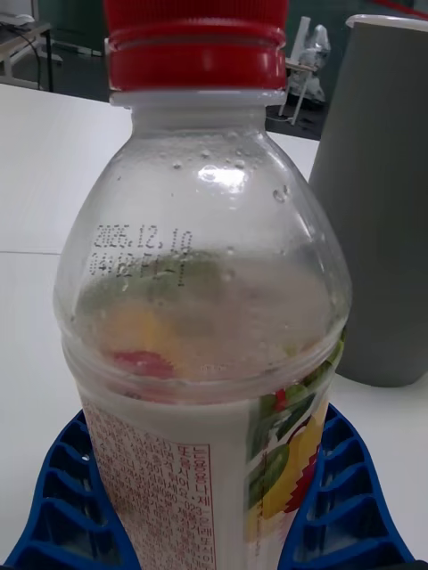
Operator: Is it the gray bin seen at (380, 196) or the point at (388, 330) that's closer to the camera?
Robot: the gray bin seen at (380, 196)
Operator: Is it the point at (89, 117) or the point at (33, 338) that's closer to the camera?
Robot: the point at (33, 338)
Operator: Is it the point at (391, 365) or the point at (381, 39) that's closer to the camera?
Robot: the point at (381, 39)
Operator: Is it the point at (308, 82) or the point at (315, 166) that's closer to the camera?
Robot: the point at (315, 166)
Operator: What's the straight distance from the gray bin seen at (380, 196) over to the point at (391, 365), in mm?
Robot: 137 millimeters
